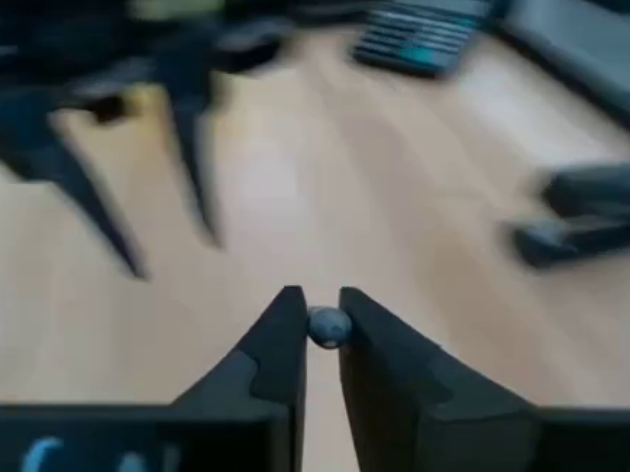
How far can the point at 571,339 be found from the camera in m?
0.270

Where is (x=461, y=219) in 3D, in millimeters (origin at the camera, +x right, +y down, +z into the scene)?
(103, -12, 343)

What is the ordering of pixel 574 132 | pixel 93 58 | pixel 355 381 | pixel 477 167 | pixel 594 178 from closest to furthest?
pixel 355 381, pixel 93 58, pixel 594 178, pixel 477 167, pixel 574 132

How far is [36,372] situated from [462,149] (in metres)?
0.353

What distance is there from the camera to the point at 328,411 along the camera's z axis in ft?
0.769

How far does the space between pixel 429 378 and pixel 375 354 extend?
11 mm

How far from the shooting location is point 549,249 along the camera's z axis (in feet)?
0.998

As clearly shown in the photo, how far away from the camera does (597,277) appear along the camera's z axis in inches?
12.00

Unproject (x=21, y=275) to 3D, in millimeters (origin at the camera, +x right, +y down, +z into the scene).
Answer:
(-196, 27, 294)

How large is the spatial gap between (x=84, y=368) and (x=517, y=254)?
273 millimetres

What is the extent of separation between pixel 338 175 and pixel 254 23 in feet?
0.647

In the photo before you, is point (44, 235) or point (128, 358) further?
point (44, 235)

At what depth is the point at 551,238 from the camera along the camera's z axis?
1.012ft

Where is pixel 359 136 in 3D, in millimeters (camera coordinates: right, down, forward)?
(39, -88, 421)

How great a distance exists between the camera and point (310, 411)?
0.768 feet

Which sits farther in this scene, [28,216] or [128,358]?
[28,216]

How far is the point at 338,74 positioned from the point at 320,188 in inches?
8.05

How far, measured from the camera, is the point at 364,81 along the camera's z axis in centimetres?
49.9

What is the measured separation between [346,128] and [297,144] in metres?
0.051

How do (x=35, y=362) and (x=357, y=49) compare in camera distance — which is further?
(x=357, y=49)

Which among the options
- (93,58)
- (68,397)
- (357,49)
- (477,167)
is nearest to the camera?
(93,58)

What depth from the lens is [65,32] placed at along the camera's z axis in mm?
166

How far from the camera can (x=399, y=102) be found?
0.467 metres
